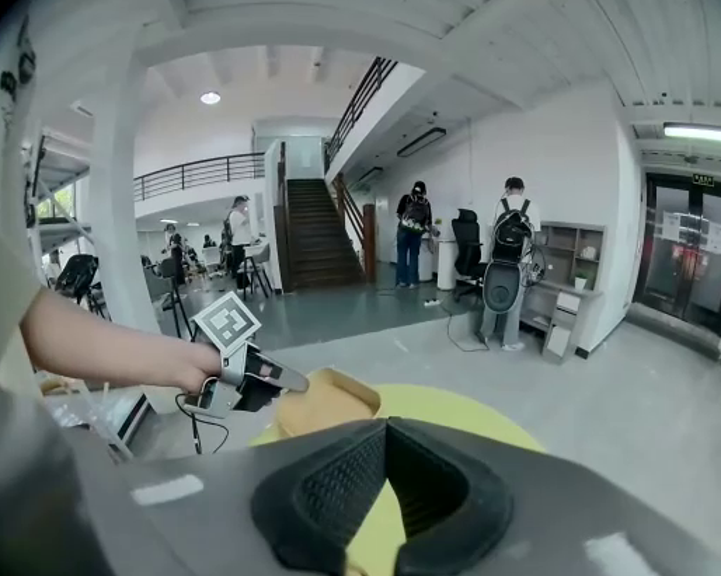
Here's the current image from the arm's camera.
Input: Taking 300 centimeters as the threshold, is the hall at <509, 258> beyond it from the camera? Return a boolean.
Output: False
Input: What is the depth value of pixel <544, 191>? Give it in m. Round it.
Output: Pixel <544, 191> sits about 1.67 meters away.
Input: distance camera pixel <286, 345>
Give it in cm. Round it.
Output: Around 162 centimeters.
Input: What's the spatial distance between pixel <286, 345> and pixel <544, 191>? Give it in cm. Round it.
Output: About 289 centimeters.
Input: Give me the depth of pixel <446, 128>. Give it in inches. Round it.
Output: 109 inches.
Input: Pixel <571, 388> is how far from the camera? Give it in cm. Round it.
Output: Estimated at 105 centimeters.
